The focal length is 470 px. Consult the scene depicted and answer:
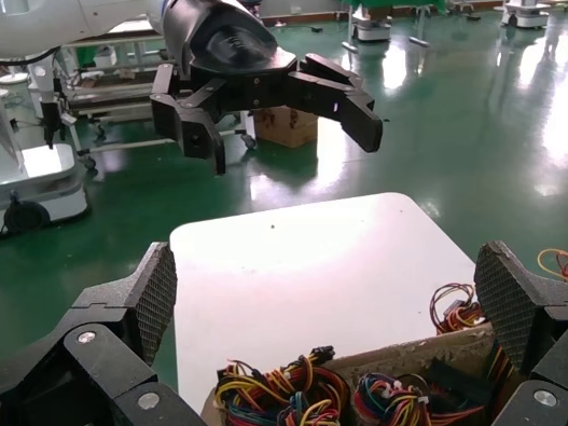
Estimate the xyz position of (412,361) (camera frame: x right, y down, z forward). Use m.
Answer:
(0.106, 0.123, 0.382)

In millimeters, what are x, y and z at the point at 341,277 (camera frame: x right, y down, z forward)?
(107, 121, 872)

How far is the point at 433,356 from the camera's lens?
38.7cm

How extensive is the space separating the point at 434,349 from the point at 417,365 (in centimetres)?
2.0

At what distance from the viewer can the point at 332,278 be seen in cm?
86.8

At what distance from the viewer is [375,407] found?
0.326m

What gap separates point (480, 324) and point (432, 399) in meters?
0.109

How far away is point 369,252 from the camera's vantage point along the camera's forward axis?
36.82 inches

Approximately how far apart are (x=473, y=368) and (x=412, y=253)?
0.544 metres

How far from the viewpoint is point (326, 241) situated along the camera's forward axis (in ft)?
3.199

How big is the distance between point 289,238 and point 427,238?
290 mm

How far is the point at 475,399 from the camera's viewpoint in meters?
0.356

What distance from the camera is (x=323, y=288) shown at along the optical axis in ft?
2.785

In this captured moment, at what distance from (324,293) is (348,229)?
217mm

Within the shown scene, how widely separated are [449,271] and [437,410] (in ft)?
1.846

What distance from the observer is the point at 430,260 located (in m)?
0.911

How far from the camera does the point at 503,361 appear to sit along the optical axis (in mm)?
398

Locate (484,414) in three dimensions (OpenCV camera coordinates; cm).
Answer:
(15.9, 15.9, 36.1)
